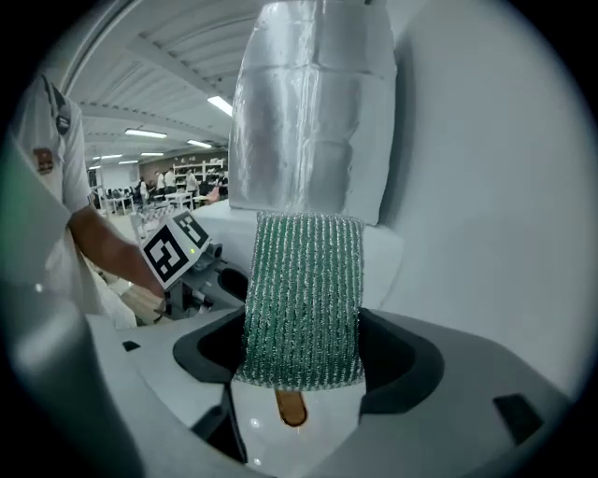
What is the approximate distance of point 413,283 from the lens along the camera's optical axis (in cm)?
21.9

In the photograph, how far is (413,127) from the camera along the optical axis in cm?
22.2

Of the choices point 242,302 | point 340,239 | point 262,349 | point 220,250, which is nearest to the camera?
point 262,349

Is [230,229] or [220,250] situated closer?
[220,250]

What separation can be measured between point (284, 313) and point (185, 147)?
184.07 inches

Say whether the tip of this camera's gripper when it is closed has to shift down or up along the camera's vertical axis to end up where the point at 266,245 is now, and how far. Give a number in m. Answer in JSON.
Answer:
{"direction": "up", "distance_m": 0.049}

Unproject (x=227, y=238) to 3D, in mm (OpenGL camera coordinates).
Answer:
(-149, 0, -268)

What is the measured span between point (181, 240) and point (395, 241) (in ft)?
1.139

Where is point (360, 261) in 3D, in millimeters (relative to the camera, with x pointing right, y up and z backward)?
(38, -15, -86)

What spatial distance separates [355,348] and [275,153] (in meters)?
0.331

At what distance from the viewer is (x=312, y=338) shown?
69 mm

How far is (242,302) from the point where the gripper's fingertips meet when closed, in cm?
10.4

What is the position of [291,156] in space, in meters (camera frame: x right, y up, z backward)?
(-0.021, 0.174, -0.274)

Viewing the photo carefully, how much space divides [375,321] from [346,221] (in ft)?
0.213

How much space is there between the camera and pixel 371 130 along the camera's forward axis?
23.9 centimetres

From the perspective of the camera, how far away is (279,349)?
2.55 inches

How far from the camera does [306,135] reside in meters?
0.257

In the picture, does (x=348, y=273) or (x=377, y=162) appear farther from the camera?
(x=377, y=162)

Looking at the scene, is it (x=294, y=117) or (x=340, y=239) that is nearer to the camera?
(x=340, y=239)

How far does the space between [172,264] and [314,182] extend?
28.4 centimetres

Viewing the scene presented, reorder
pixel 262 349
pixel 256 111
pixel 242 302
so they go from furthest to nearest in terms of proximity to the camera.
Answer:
1. pixel 256 111
2. pixel 242 302
3. pixel 262 349

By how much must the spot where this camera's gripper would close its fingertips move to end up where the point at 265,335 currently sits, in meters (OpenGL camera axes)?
(-0.013, -0.001, 0.038)

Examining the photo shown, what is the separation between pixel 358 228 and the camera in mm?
95

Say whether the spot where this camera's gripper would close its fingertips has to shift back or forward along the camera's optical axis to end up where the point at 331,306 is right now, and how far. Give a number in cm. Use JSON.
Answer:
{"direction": "back", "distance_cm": 3.1}

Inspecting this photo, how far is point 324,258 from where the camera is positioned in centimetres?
8.7

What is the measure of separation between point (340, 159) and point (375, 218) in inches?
6.21

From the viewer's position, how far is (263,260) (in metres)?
0.088
